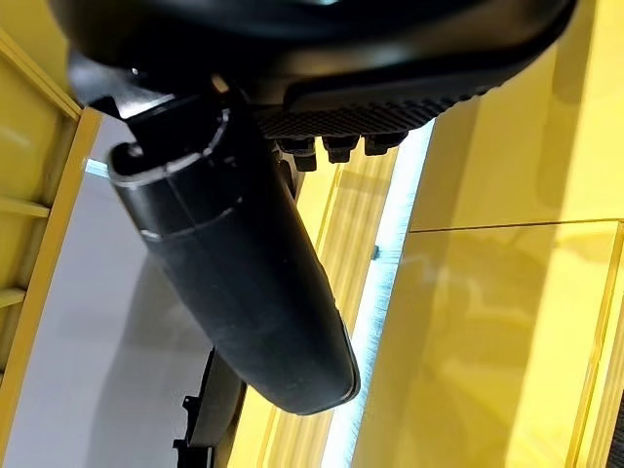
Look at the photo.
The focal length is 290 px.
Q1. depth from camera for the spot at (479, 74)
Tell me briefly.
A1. Roughly 5.4 centimeters from the viewpoint.

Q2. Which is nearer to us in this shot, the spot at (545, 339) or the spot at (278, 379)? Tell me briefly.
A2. That would be the spot at (278, 379).

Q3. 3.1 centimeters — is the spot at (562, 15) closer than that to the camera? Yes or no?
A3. no

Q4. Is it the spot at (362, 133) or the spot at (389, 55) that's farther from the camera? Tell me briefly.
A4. The farther one is the spot at (362, 133).

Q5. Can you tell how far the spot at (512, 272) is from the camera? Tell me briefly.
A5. Approximately 47.0 centimeters.

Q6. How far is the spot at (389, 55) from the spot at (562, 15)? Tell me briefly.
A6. Just about 3.2 centimeters.

